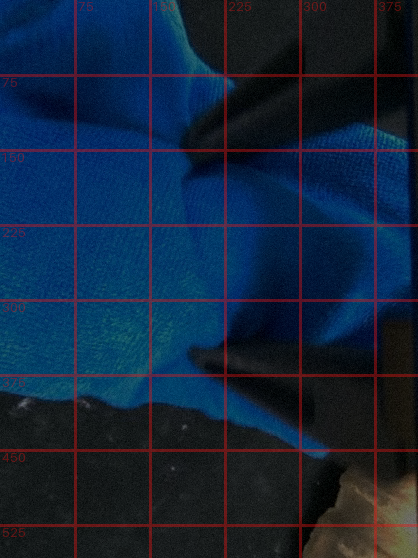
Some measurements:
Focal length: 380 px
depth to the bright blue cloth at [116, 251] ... 8.5 cm.
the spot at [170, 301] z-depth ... 8.9 cm.
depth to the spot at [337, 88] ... 7.0 cm.
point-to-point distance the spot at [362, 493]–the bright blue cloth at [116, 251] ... 12.3 cm.
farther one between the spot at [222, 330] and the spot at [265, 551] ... The spot at [265, 551].
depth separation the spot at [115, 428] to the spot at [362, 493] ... 2.6 cm.
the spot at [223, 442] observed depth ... 12.0 cm.
